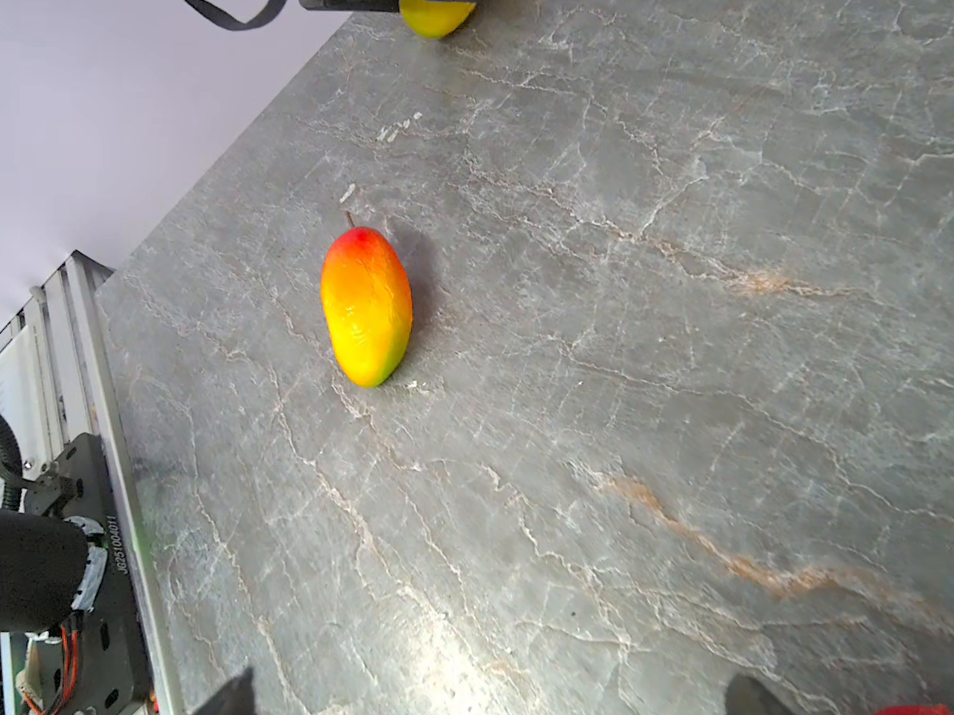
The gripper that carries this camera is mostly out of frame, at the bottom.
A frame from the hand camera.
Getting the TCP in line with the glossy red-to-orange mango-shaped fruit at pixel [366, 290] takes 5.9 centimetres to the left and 1.1 centimetres up.
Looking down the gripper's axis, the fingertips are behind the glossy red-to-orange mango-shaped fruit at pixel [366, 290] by 20.9 centimetres.
